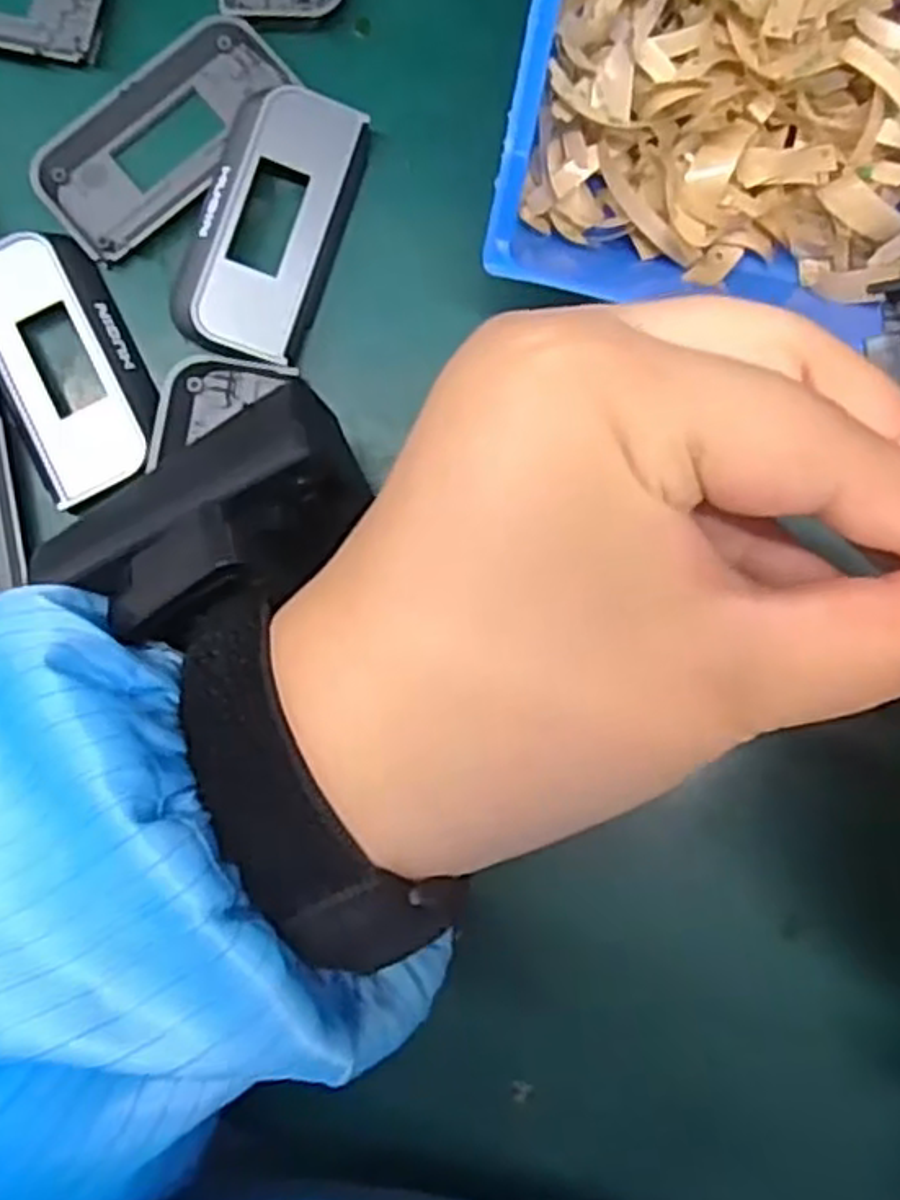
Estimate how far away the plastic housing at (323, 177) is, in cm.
26.6
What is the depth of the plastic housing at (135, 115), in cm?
27.2
